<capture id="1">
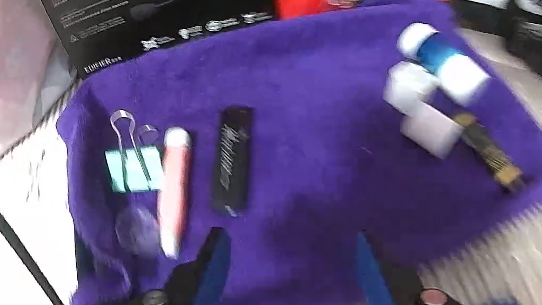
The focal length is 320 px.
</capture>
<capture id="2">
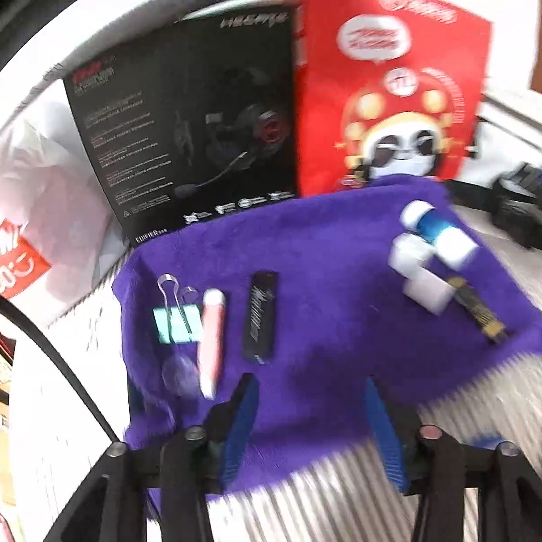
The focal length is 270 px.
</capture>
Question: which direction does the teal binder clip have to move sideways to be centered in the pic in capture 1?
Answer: Right.

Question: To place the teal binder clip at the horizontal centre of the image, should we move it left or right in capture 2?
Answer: Right.

